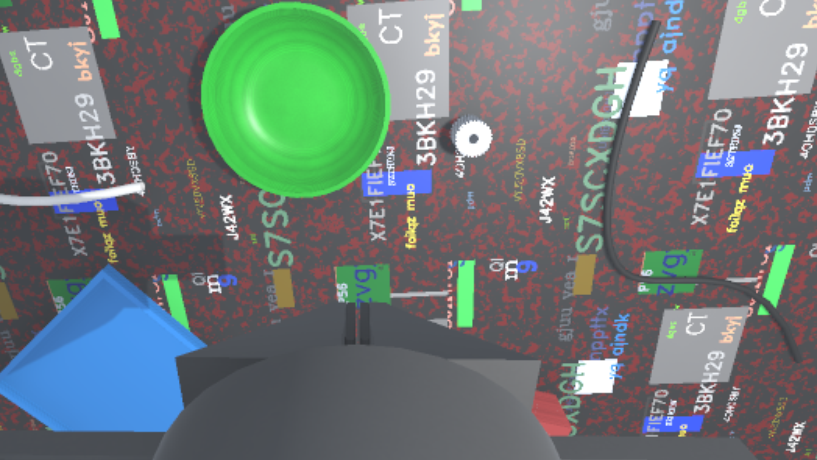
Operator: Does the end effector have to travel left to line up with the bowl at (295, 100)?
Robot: Yes
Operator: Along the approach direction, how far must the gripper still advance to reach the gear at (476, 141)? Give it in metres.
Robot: 0.198 m
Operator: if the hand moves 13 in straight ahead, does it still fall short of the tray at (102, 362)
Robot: No
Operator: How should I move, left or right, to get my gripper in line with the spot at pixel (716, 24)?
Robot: Right
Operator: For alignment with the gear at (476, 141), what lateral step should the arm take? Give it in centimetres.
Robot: Right 7.1 cm
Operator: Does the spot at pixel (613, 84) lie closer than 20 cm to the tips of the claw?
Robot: No
